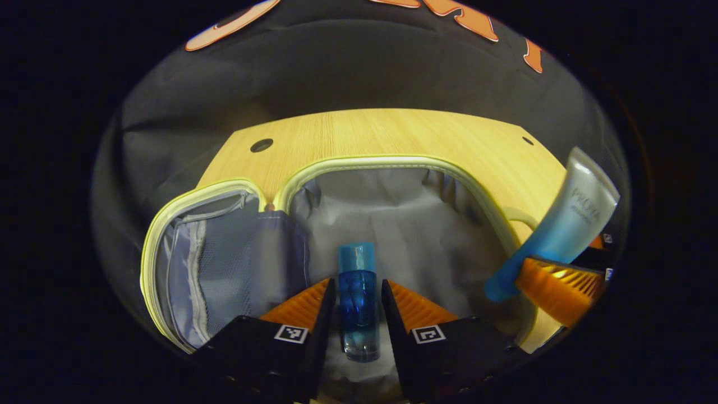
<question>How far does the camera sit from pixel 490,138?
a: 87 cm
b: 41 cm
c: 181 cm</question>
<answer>b</answer>
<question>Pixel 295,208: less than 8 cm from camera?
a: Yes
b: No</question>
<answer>b</answer>
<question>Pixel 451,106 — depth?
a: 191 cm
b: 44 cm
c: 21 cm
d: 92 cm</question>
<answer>b</answer>
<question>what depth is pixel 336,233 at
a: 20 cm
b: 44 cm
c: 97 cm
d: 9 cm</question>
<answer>a</answer>
